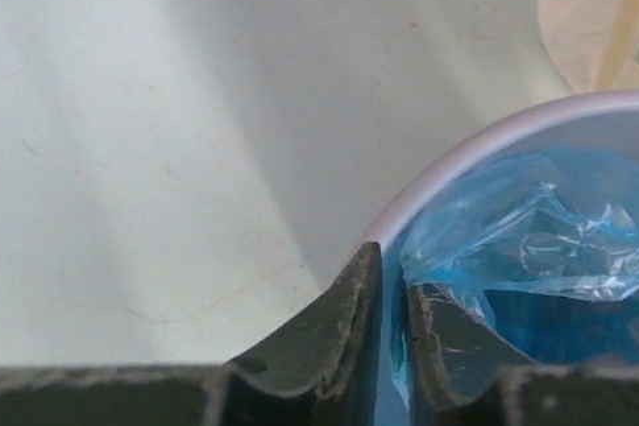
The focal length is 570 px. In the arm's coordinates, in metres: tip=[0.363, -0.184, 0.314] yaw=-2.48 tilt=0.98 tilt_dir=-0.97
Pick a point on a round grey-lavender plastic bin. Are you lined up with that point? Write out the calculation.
Round grey-lavender plastic bin: pixel (611, 127)
Going straight down, the gripper lands at: (358, 254)
Gap right in the image ≈ 0.083 m
Gap up in the image ≈ 0.046 m
Image right, in the arm's axes = (cos(yaw), sin(yaw)) = (cos(-2.48), sin(-2.48)) = (-0.789, -0.614)
Image up, in the arm's axes = (-sin(yaw), cos(yaw)) = (0.614, -0.789)
Move = gap right × image right + gap up × image up = 0.083 × (-0.789, -0.614) + 0.046 × (0.614, -0.789) = (-0.037, -0.087) m
New position = tip + move = (0.363, -0.184) + (-0.037, -0.087) = (0.326, -0.271) m
Distance to move = √((-0.037)² + (-0.087)²) = 0.095 m
Lined up (within 0.02 m)? 0.095 ≥ 0.02, so no
